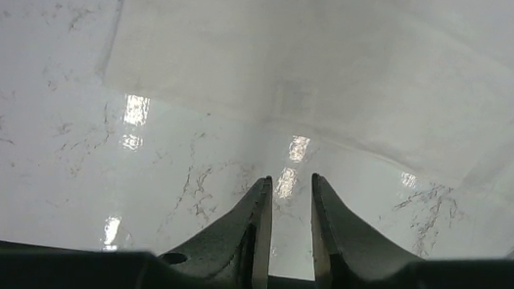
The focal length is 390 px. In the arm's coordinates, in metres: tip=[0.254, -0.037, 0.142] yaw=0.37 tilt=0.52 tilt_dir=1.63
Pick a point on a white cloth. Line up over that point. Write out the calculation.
White cloth: pixel (420, 33)
Going straight down, the gripper lands at: (259, 94)
Error right in the picture ≈ 0.117 m
Error up in the picture ≈ 0.038 m
Picture right, in the arm's axes = (cos(yaw), sin(yaw)) = (cos(0.37), sin(0.37)) = (0.932, 0.362)
Picture up, in the arm's axes = (-sin(yaw), cos(yaw)) = (-0.362, 0.932)
Move = error right × picture right + error up × picture up = 0.117 × (0.932, 0.362) + 0.038 × (-0.362, 0.932) = (0.095, 0.078) m
Goal = tip + move = (0.254, -0.037) + (0.095, 0.078) = (0.349, 0.041) m
Distance to move = √(0.095² + 0.078²) = 0.123 m
Lined up before moving (within 0.02 m)? 0.123 ≥ 0.02, so no
